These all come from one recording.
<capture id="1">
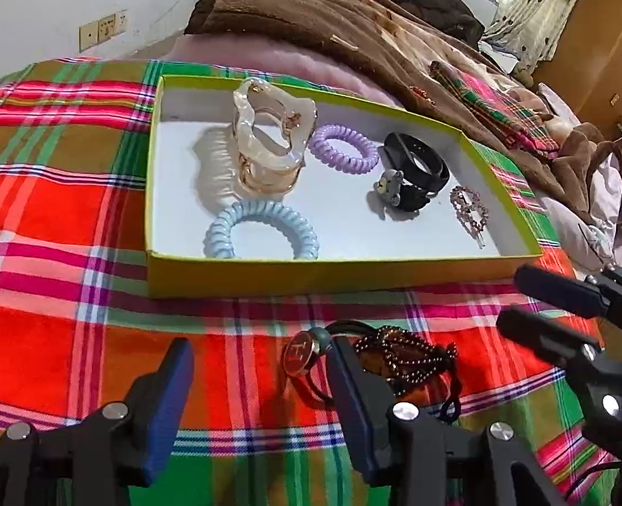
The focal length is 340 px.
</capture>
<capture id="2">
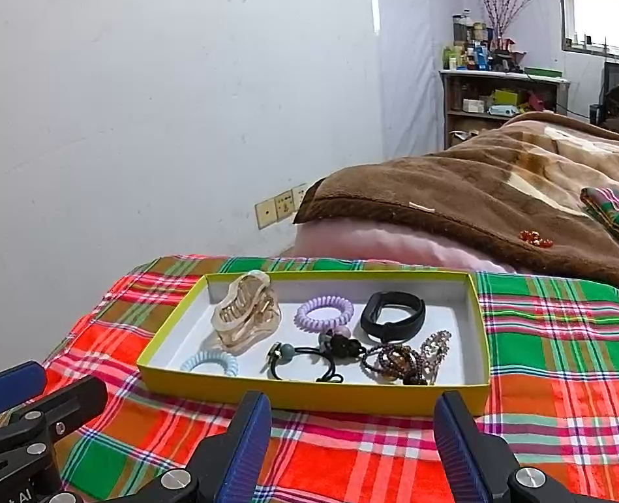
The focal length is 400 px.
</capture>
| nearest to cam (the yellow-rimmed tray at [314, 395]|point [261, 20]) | the yellow-rimmed tray at [314, 395] |
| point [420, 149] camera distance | 214 centimeters |
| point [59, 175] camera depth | 83 centimeters |
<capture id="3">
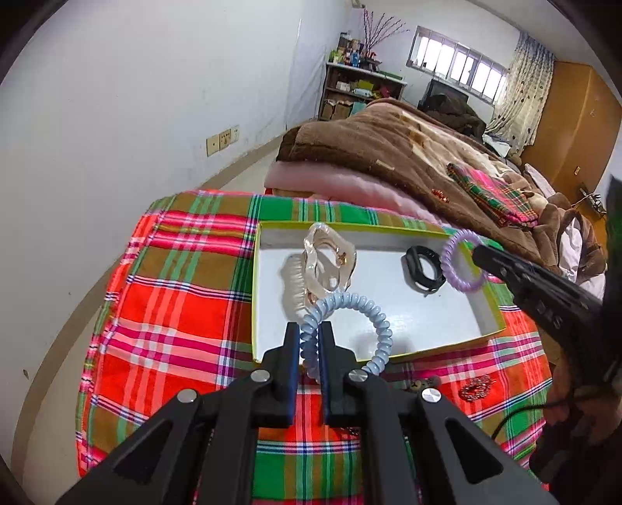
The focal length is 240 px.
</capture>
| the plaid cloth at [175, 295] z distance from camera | 21 centimeters |
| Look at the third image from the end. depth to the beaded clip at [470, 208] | 27 centimeters |
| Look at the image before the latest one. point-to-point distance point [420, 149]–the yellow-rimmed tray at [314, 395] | 208 centimeters |
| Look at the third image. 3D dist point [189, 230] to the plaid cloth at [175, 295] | 10 centimeters |
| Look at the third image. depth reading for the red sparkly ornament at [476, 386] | 19 centimeters |
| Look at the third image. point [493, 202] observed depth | 52 centimeters |
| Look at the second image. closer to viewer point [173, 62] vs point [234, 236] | point [173, 62] |
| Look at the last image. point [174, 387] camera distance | 15 centimeters |
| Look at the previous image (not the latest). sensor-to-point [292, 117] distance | 139 centimeters |
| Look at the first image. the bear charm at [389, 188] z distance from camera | 22 centimeters |
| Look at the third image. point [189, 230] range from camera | 27 centimeters |
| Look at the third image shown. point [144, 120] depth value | 55 centimeters |
